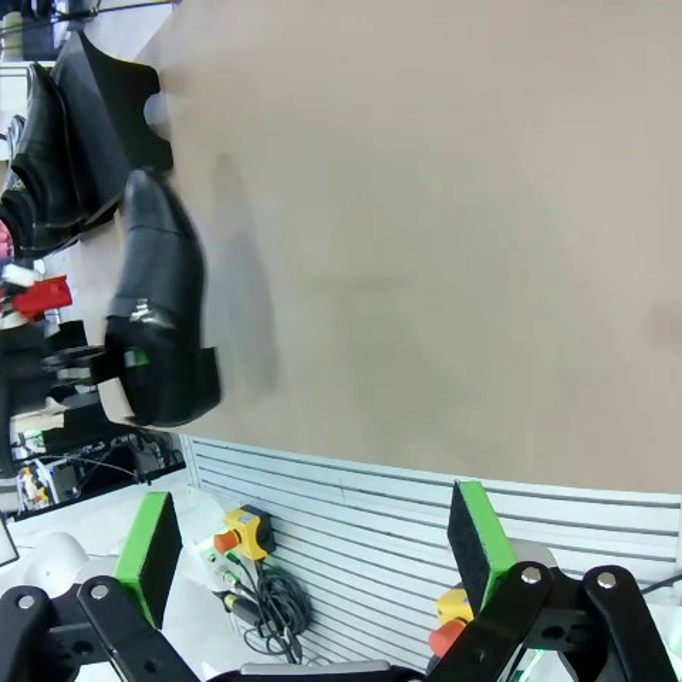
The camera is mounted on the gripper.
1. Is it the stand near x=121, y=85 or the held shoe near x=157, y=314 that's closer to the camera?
The held shoe.
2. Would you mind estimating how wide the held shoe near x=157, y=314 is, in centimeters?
Approximately 9.5 cm.
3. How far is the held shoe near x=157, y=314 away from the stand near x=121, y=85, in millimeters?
Approximately 348 mm.
